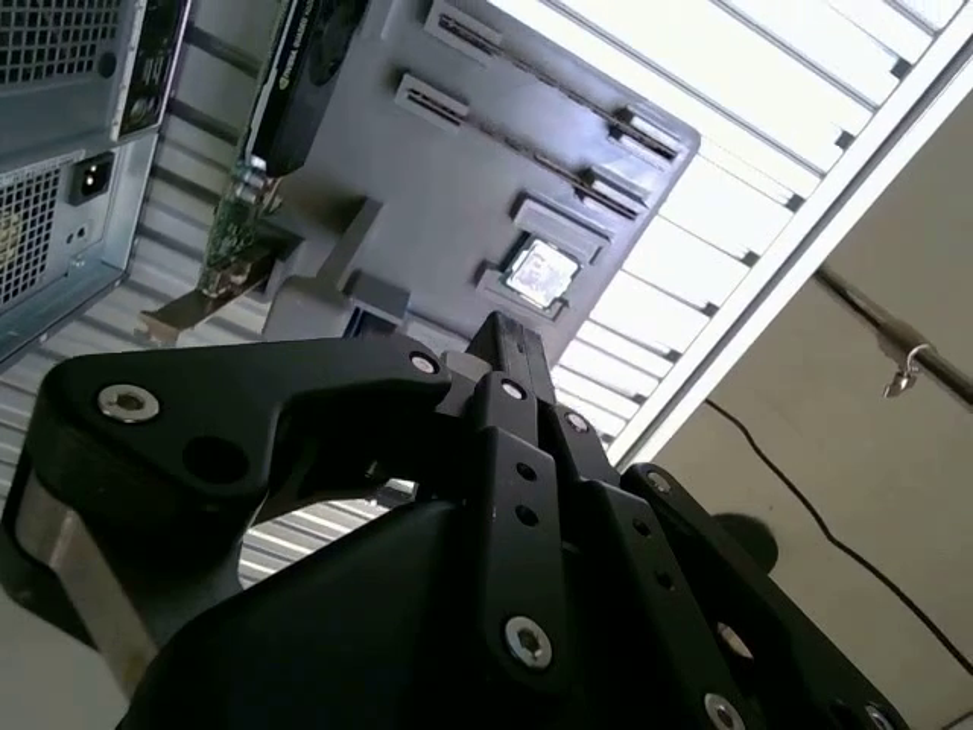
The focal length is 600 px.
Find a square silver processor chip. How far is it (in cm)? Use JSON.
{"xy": [541, 272], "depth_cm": 35.4}
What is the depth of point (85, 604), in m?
0.067
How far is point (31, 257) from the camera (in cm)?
28.9
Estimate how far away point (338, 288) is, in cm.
24.7
